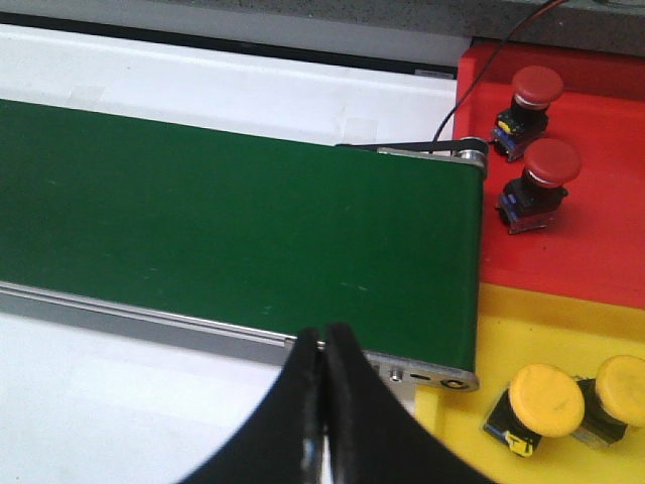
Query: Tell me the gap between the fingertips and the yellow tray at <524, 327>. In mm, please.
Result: 288 mm in a straight line.
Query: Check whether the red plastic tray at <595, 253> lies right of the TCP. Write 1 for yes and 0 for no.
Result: 1
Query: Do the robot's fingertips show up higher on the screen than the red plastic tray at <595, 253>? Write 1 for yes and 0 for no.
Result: 0.
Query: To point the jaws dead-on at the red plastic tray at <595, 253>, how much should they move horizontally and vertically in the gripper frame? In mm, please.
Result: It's 211 mm right and 83 mm down in the gripper's frame.
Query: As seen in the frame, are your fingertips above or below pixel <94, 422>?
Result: The fingertips appear above pixel <94, 422> in the frame.
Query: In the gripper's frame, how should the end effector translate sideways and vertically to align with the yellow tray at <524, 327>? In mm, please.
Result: To line the gripper up with the yellow tray at <524, 327> in its own frame, it should move 144 mm right and 122 mm down.
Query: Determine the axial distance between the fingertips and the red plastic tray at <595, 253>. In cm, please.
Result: Around 26.4 cm forward.
